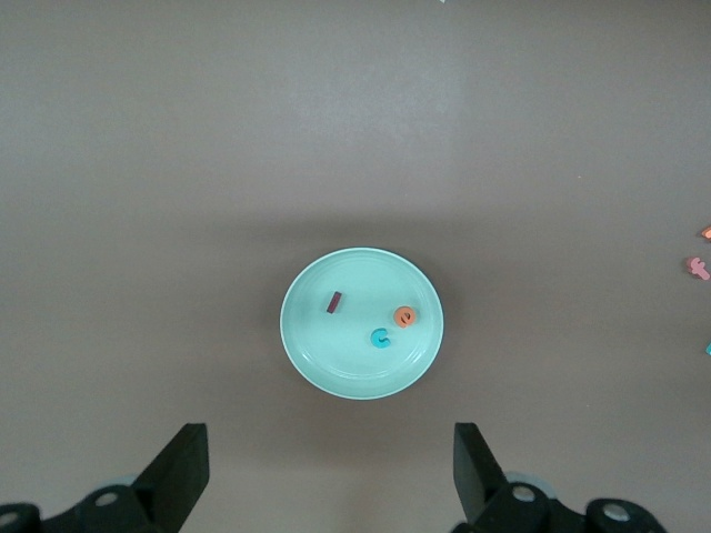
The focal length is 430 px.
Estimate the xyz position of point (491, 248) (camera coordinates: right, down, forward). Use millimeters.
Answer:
(160, -28, 520)

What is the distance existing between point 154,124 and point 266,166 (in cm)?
13.4

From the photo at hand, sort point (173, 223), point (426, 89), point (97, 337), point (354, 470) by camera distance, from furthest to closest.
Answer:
point (354, 470) > point (97, 337) > point (173, 223) > point (426, 89)

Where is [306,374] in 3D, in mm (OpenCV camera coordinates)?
(-66, 130, 541)

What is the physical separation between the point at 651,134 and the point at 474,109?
8.01 inches

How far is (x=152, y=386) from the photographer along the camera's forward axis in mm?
575

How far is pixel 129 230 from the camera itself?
522 mm

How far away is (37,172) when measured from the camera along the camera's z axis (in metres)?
0.51

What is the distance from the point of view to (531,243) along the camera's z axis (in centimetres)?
51.8

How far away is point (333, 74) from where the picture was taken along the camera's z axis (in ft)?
1.55

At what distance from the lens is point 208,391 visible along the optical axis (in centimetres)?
57.5

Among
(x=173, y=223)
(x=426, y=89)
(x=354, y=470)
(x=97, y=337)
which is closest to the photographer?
(x=426, y=89)

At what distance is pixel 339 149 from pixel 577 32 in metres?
0.28

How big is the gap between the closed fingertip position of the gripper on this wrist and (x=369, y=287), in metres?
0.37

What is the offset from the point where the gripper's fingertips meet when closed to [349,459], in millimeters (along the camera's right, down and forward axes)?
(-3, 200, 434)

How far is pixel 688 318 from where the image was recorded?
53.7cm

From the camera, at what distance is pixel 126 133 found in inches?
19.41

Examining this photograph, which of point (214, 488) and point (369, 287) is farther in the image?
point (214, 488)

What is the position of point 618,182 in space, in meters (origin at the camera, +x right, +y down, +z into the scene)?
(0.302, -0.103, 0.497)

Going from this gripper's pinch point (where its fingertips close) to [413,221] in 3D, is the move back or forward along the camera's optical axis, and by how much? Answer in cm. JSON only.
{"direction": "forward", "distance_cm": 35.0}

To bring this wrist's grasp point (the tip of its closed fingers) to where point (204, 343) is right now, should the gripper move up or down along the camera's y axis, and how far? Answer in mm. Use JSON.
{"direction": "down", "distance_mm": 32}

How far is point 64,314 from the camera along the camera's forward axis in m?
0.55

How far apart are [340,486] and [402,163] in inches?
17.80

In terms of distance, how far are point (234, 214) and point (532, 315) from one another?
0.39 metres

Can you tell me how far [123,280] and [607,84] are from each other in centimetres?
61.4

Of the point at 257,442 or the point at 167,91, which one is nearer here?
the point at 167,91

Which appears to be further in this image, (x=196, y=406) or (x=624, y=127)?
(x=196, y=406)
